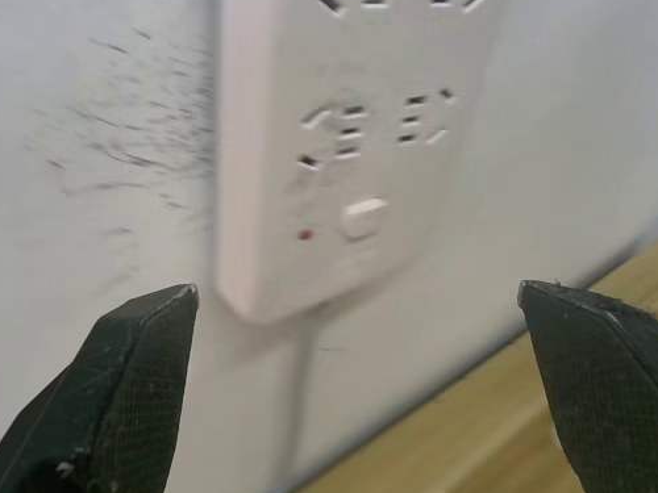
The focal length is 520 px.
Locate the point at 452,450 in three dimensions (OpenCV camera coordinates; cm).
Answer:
(8.4, 14.0, 35.3)

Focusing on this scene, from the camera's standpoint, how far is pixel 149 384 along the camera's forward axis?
0.074 meters

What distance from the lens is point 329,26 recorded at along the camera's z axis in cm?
12.5

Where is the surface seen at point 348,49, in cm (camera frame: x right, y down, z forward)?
(0.5, -5.0, 13.2)

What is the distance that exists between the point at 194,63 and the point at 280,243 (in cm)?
5.7

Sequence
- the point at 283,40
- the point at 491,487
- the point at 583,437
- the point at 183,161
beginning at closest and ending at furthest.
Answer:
1. the point at 583,437
2. the point at 283,40
3. the point at 183,161
4. the point at 491,487

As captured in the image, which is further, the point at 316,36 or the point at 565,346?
the point at 316,36

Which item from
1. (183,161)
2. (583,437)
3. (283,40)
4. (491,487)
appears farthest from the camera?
(491,487)

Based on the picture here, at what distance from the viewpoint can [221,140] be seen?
14.4cm

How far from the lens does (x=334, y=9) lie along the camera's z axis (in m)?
0.123

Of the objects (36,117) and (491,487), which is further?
(491,487)

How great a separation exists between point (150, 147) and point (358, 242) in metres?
0.076

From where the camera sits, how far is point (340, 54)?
0.431 feet

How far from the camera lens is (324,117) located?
14.0 centimetres

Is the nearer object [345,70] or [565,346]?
[565,346]

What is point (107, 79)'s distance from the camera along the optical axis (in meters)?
0.131

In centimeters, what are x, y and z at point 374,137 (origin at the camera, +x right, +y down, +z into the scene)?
(1.3, -3.3, 15.6)

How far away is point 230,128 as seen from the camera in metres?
0.139

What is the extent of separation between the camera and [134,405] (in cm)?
6.9

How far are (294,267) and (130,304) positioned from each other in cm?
8.5

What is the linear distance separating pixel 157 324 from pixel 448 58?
0.392 feet

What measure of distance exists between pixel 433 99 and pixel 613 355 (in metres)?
0.110

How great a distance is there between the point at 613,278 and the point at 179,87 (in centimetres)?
52.2
